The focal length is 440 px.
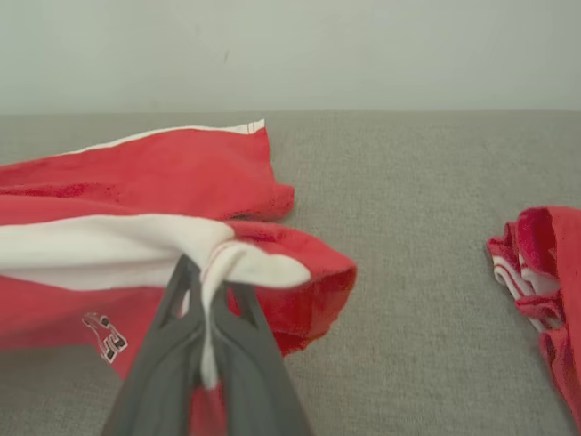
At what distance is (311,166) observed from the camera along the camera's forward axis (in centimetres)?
38.1

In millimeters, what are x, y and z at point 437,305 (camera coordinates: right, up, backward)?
(87, -53, -274)

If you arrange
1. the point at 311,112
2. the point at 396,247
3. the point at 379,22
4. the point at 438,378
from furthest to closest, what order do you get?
the point at 379,22
the point at 311,112
the point at 396,247
the point at 438,378

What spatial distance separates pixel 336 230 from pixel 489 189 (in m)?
0.125

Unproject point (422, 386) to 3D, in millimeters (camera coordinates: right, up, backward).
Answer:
(70, -90, -238)

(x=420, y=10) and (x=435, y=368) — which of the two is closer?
(x=435, y=368)

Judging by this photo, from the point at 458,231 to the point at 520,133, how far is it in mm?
160

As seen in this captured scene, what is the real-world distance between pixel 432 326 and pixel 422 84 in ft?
1.364

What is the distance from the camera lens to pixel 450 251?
306 millimetres

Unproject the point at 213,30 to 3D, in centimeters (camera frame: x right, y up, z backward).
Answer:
(-10.0, 24.4, -57.9)

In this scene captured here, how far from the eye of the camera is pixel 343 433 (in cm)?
22.1

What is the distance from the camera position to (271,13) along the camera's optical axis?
561 mm

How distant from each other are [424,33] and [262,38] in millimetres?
194

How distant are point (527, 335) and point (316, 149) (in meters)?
0.220

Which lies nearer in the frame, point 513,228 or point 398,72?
point 513,228

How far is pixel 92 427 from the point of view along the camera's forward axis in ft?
0.726

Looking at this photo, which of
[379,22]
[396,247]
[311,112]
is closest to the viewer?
[396,247]

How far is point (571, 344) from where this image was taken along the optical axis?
225 millimetres

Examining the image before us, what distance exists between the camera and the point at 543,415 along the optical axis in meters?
0.229

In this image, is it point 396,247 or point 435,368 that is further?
point 396,247

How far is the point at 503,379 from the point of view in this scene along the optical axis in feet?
0.793

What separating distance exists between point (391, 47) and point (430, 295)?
0.392m

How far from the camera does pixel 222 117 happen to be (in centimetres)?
46.2
